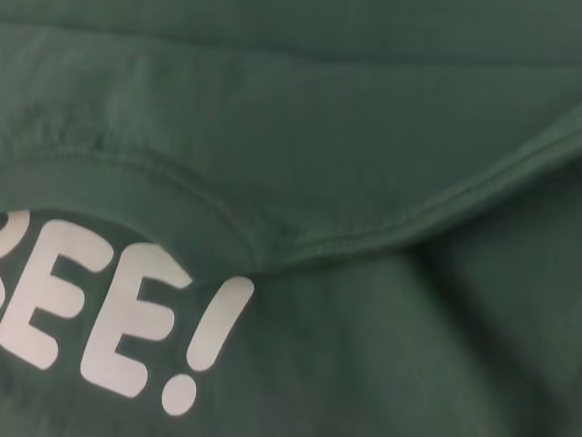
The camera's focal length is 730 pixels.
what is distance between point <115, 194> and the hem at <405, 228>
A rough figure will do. 5 inches
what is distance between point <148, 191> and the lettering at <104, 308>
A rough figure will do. 2 inches
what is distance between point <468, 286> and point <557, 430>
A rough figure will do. 2 inches
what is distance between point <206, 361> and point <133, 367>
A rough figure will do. 1 inch
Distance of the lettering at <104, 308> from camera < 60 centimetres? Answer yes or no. yes
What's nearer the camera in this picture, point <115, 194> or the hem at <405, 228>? the hem at <405, 228>
